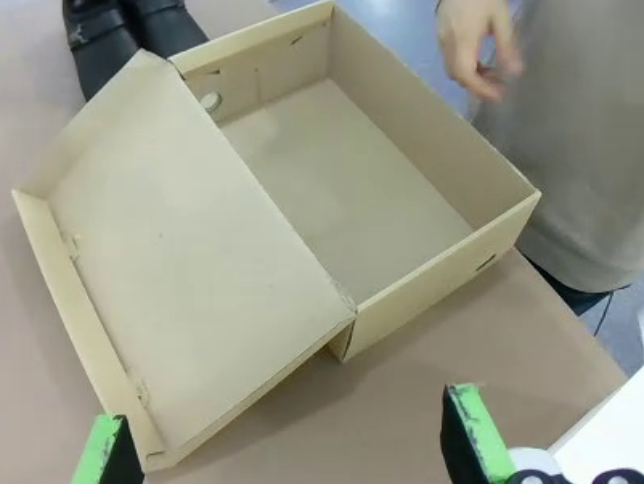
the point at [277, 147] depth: 634 mm.
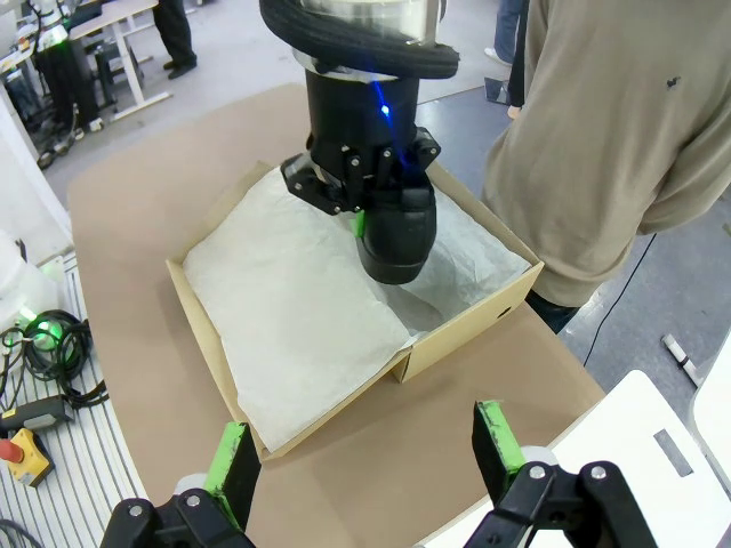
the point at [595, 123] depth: 402 mm.
